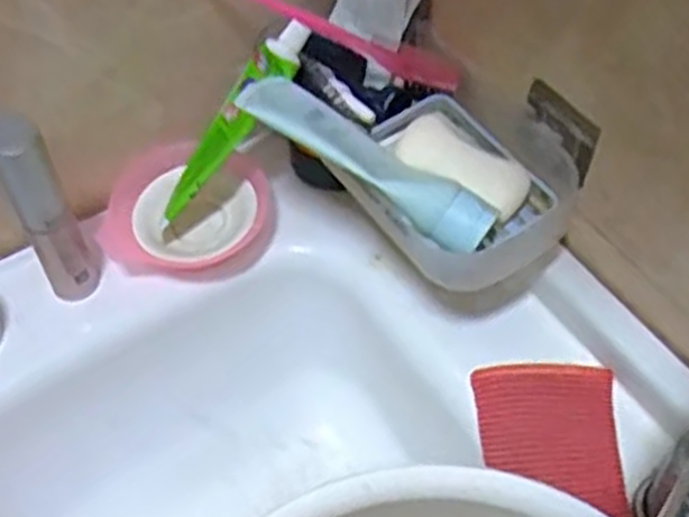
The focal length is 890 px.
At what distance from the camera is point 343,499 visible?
1.545 ft

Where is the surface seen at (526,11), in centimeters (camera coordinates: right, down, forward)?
(10.6, -14.4, 52.4)

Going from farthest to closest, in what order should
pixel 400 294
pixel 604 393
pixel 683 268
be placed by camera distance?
pixel 400 294 → pixel 604 393 → pixel 683 268

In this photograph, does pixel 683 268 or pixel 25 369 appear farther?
pixel 25 369

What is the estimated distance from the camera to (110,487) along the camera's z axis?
638mm

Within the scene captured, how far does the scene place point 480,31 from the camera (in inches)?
22.38

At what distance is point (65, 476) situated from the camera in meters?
0.620

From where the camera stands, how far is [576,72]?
0.512 meters

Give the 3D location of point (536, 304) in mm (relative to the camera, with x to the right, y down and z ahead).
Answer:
(133, 32, 623)

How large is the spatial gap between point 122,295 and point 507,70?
1.002 feet

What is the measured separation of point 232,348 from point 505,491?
0.819 feet

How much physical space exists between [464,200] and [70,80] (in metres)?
0.270

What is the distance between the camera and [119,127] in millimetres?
635

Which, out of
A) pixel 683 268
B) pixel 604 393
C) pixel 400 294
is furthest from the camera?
pixel 400 294

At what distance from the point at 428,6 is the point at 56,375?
1.164ft

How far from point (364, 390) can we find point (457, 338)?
8.7 centimetres

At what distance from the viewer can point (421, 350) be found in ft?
2.137

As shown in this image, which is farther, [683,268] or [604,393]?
[604,393]

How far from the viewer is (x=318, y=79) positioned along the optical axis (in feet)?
2.003

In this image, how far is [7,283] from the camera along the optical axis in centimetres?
63.1

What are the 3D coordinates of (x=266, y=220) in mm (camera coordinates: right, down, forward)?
(-56, -27, 642)

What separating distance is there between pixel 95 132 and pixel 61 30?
0.091 m

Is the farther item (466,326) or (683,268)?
(466,326)
